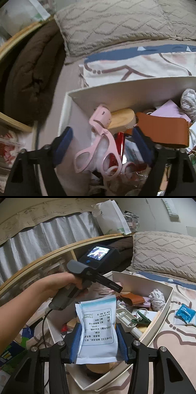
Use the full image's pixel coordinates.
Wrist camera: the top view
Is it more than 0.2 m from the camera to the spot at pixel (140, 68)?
Yes
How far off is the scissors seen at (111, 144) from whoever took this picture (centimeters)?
Maybe 11.9 cm.
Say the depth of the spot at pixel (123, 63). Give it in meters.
0.276 m from the camera.
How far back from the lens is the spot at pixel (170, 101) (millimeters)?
The depth is 142 mm.
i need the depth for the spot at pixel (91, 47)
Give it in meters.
0.398 m.
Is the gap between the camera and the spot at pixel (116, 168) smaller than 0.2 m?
Yes
